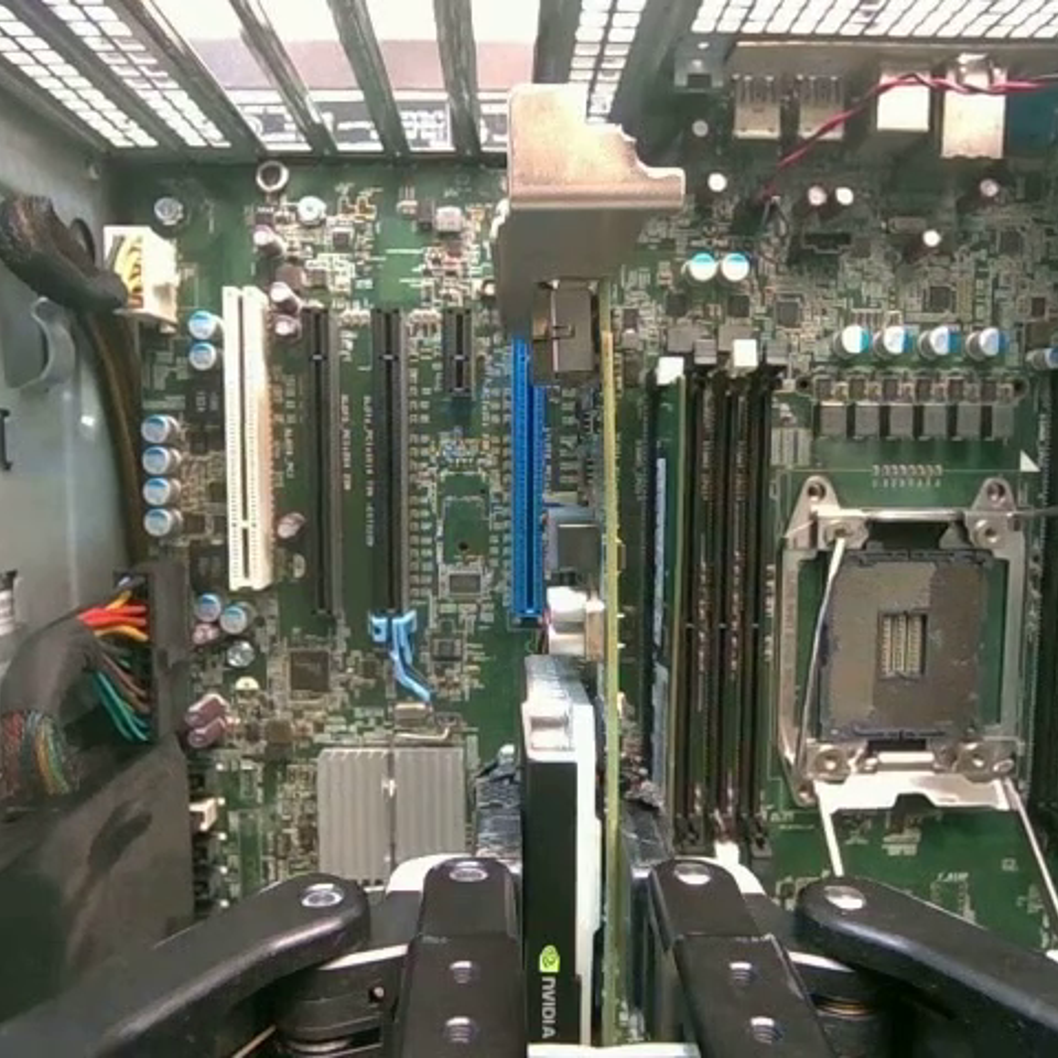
Input: From where this photo was taken, how far away is the motherboard near (869, 347), in mm? A rough figure will do. Leave out the unit.
Output: 260
Input: teleop here, will the CPU socket near (900, 644) fit between the pads at 42 mm open? (Y/N)
Output: N
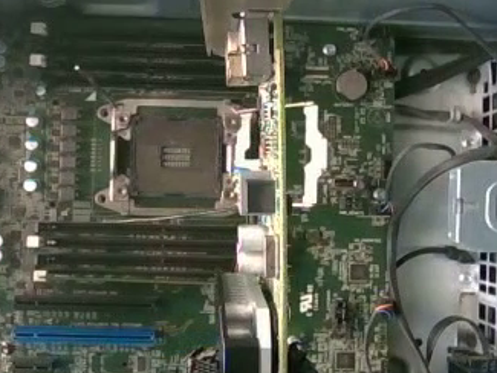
Input: From where this photo was taken, how far away is the CPU socket, in mm? A rough figure will do. Leave out the unit.
Output: 391
